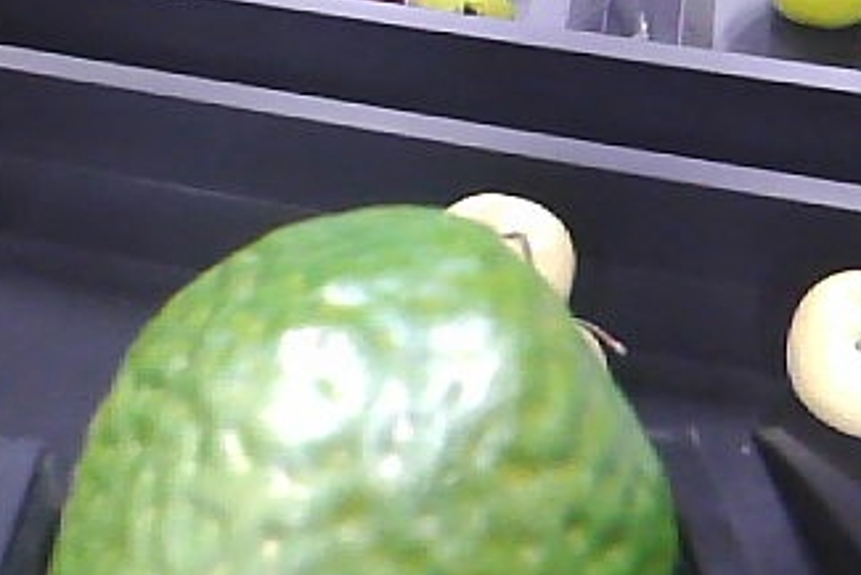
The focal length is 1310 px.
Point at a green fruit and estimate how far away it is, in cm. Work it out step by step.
Position in the image: (369, 541)
Edge pixels: (62, 532), (674, 532)
Apparent span = 674 - 62 = 612 px
Physical span ≈ 5.0 cm
Depth = focal length × physical span / apparent span = 1310 × 5.0 / 612 = 10.7 cm
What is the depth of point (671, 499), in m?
0.108
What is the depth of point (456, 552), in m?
0.098
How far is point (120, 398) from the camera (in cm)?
11.8
